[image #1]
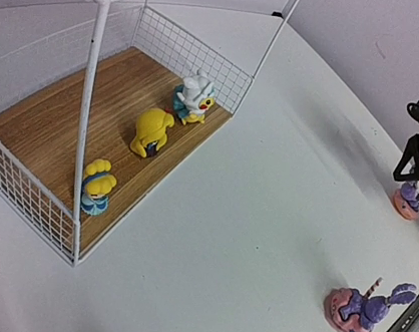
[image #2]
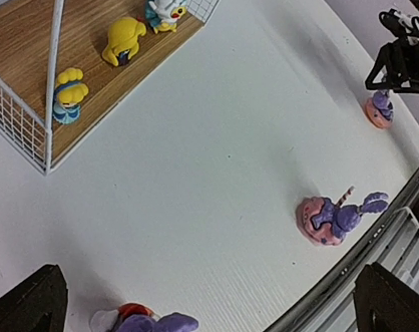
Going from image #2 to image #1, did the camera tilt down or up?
up

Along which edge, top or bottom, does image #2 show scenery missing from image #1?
bottom

